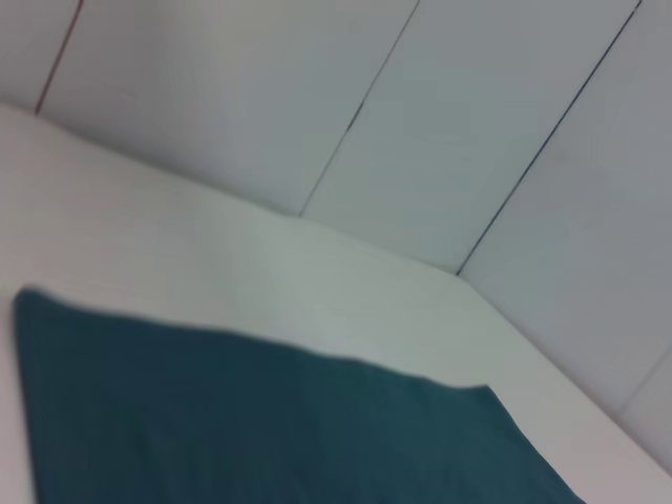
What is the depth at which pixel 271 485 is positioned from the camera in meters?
0.419

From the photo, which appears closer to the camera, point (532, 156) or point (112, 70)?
point (112, 70)

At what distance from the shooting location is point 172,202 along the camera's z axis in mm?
769

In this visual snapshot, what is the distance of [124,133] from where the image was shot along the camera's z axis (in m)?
0.819

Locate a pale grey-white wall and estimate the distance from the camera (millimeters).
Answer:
(316, 95), 898 millimeters

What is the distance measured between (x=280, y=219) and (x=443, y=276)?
1.160 ft

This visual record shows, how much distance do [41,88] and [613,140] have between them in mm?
838

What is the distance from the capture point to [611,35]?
1053 mm

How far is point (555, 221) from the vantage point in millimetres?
1081

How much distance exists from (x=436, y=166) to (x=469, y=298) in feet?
0.772

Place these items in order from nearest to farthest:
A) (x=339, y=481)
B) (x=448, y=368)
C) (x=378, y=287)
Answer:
(x=339, y=481) < (x=448, y=368) < (x=378, y=287)

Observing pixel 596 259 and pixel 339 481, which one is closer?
pixel 339 481

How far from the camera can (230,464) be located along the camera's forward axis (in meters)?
0.415

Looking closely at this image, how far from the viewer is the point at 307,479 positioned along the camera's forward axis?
1.455 ft

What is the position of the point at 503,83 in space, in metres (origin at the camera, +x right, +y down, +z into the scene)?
(0.276, -0.274, 1.020)

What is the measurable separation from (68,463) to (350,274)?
563 millimetres

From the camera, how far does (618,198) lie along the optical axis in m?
1.003

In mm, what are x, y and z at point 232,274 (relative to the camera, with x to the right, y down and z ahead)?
(-102, 20, 676)
